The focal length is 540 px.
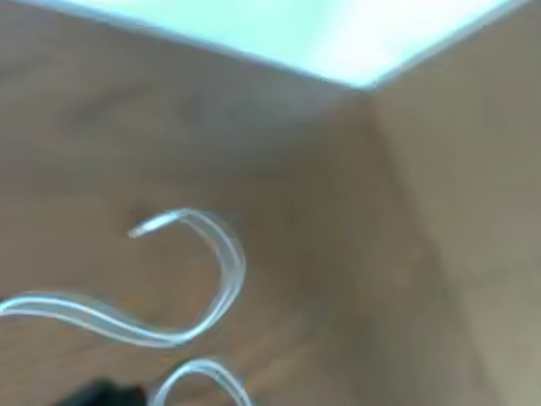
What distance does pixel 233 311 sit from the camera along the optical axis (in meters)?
0.461

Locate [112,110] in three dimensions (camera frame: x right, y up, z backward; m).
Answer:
(-0.121, 0.072, -0.447)

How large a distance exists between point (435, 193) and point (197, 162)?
58.1 cm

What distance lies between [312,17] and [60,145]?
0.363 m

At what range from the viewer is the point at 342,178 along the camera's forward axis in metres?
0.757

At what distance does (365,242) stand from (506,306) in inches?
14.34

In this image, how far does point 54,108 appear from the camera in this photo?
403mm

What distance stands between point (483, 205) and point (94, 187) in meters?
0.715

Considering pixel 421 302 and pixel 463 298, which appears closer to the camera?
pixel 421 302

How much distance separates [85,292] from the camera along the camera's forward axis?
1.175 ft

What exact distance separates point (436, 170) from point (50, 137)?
28.34 inches

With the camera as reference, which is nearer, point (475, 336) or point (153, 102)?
point (153, 102)

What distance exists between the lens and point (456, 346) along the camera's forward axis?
2.803 feet

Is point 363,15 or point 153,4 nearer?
point 153,4

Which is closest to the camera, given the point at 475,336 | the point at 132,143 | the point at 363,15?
the point at 132,143

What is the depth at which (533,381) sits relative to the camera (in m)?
0.898

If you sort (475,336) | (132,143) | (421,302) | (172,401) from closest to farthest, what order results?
1. (172,401)
2. (132,143)
3. (421,302)
4. (475,336)

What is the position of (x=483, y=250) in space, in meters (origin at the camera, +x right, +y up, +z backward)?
(0.381, -0.085, -0.922)

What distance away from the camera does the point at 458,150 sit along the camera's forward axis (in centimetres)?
92.9

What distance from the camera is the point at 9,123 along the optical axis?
36.9 cm

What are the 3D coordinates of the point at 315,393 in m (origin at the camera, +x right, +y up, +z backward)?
(0.043, -0.179, -0.502)

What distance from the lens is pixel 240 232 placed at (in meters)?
0.513

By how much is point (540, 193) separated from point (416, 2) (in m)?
0.395
